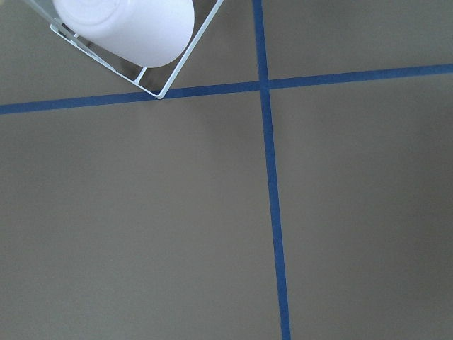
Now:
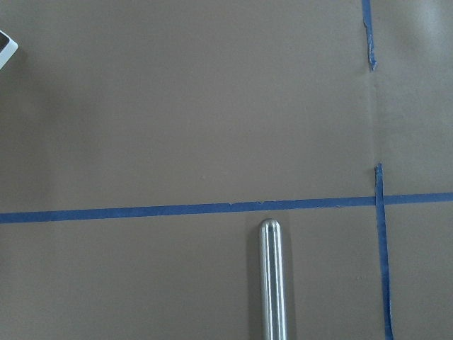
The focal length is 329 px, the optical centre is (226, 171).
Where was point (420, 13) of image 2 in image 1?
out of view
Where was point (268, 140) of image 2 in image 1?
out of view
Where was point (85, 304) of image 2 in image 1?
[351, 159]
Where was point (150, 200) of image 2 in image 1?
[405, 61]
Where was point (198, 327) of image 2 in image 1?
out of view
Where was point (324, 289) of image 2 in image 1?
out of view
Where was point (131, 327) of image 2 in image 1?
[394, 180]
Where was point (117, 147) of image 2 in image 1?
[372, 11]
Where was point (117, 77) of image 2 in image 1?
out of view
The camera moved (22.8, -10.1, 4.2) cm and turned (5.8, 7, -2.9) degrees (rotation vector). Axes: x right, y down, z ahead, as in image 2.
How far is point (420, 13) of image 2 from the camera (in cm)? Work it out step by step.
Same point in image 1: out of view, so can't triangulate
Estimated depth ≈ 38.6 cm
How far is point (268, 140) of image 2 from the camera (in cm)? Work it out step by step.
Same point in image 1: out of view, so can't triangulate
Estimated depth ≈ 35.5 cm
